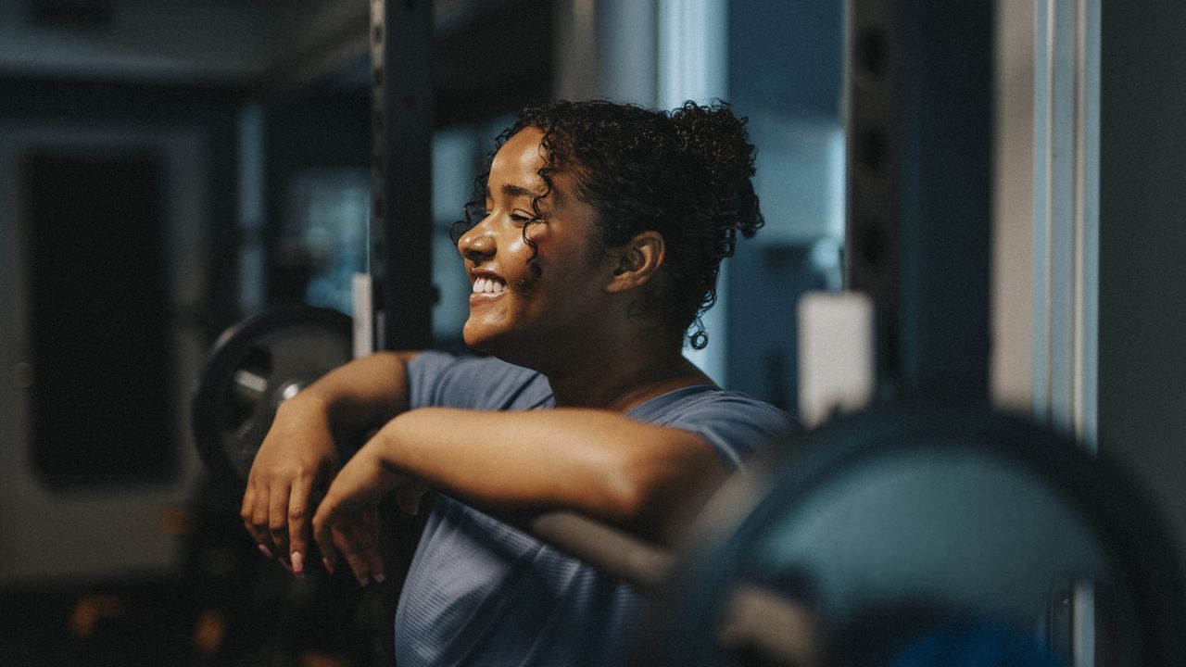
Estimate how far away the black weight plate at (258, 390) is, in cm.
140.0
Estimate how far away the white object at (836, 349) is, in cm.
58.1
